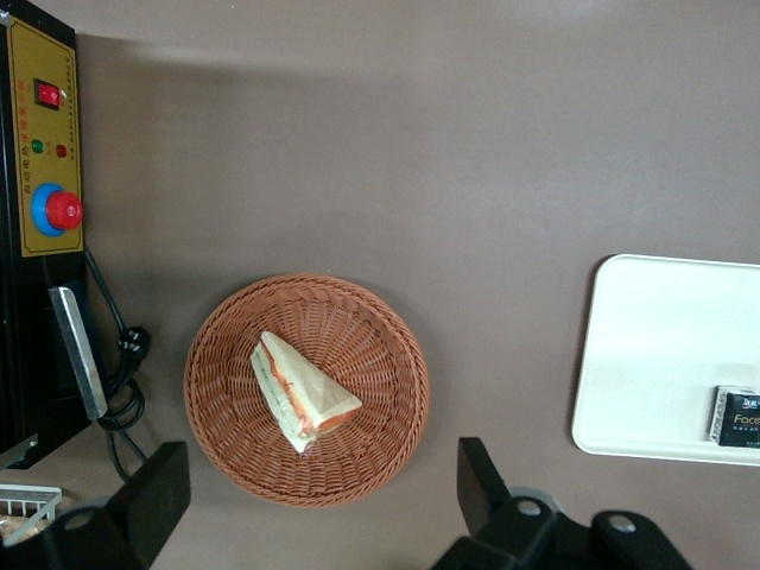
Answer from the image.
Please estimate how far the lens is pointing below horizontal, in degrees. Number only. 82
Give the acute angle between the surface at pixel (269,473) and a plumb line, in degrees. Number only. 41
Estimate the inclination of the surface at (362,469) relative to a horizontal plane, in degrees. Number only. 52
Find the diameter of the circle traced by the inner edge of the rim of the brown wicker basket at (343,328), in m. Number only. 0.273
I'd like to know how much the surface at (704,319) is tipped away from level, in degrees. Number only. 0
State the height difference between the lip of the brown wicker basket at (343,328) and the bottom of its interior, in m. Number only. 0.039
